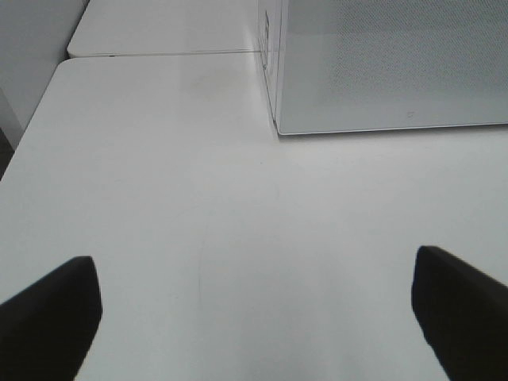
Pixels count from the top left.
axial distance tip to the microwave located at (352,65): 15 inches.
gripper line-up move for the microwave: 5 inches right; 1 inch up.
